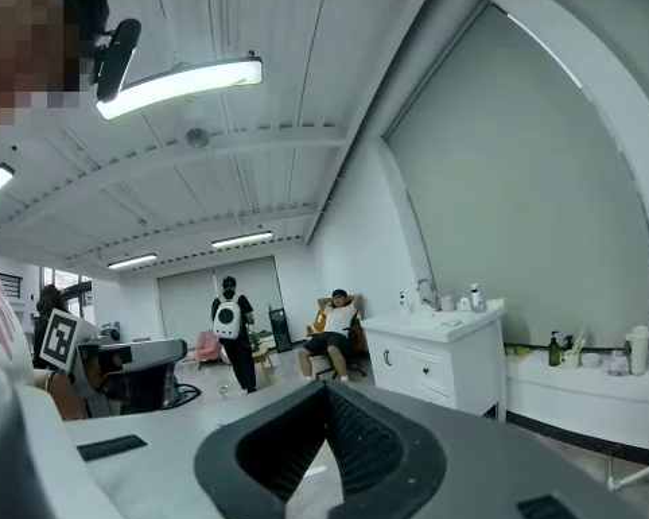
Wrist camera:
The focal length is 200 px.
Query: Okay, how far behind the surface at (x=470, y=161) does the surface at (x=290, y=163) sit? Tell me briefly.
Result: That's about 1.47 m.
Query: I'm trying to figure out if the surface at (x=415, y=189) or the surface at (x=451, y=128) is closer to the camera. Which? Tell me briefly.
Result: Going with the surface at (x=451, y=128).
Query: Which object lies further away from the lens, the surface at (x=210, y=240) or the surface at (x=162, y=169)? Tell me briefly.
Result: The surface at (x=210, y=240), it's more distant.
Query: In this picture, how far from the camera is the surface at (x=356, y=229)? Tell me briefly.
Result: Around 2.70 m.
Query: Work out how far the surface at (x=162, y=169) is from the surface at (x=290, y=163). Tell me briefly.
Result: My estimate is 1.59 m.
